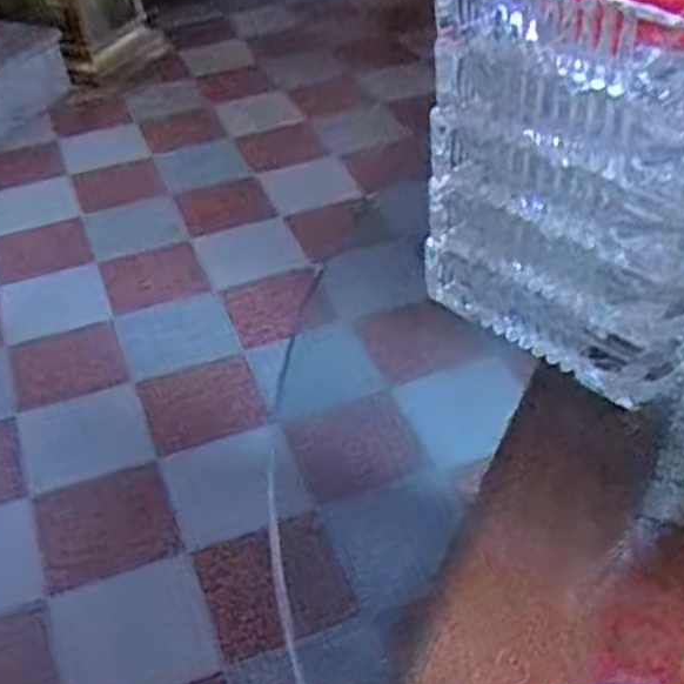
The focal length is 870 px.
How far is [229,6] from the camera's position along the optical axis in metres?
2.73

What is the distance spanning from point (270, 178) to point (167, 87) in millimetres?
470

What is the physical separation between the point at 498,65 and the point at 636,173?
0.08 m

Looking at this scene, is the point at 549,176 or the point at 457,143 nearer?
the point at 549,176

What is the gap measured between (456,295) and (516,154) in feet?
0.36

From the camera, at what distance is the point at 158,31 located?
2696 millimetres

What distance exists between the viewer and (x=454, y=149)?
45.9 centimetres

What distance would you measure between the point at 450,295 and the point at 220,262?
115.8cm

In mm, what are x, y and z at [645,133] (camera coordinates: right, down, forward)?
(126, -85, 370)

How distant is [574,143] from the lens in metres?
0.39

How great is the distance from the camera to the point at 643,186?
382 mm

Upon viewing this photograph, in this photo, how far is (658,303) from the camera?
40.8 cm

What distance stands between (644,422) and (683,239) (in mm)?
96

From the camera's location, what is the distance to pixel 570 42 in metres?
0.37

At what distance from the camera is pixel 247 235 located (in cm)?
161.0

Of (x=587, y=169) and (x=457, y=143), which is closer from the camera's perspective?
(x=587, y=169)

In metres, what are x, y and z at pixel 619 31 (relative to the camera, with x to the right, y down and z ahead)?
(0.106, -0.117, 0.346)

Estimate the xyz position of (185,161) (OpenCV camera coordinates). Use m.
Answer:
(-0.366, -0.416, 2.090)

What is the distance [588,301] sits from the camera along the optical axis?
427 millimetres
